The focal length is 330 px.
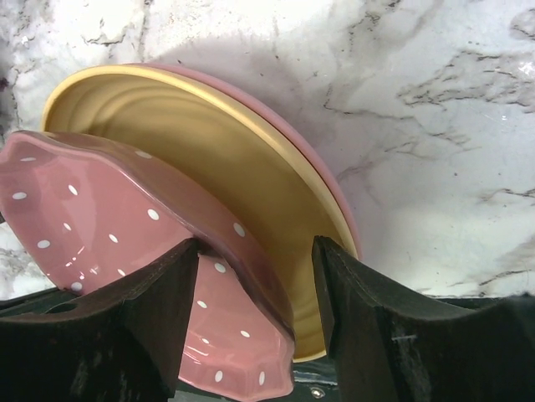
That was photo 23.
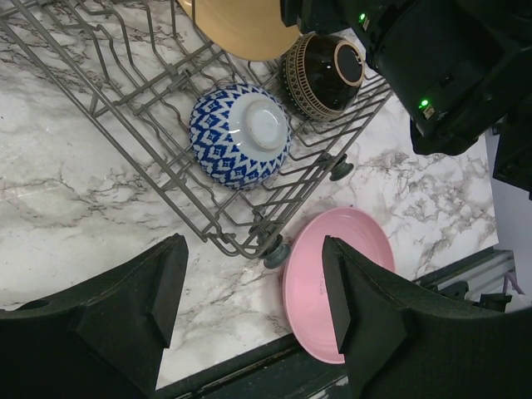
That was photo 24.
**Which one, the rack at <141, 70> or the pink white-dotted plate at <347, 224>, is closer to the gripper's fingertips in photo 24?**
The rack.

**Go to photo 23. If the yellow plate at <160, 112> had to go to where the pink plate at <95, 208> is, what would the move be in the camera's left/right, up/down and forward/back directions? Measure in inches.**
1.7 in to the left, 1.9 in down, 0.7 in forward.

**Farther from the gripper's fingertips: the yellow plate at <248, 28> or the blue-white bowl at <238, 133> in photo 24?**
The yellow plate.

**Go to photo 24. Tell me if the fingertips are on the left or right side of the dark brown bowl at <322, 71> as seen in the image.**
Left.

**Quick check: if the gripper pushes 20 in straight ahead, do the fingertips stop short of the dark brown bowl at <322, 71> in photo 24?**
Nope.

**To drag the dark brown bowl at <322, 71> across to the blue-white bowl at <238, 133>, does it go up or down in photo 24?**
Down.

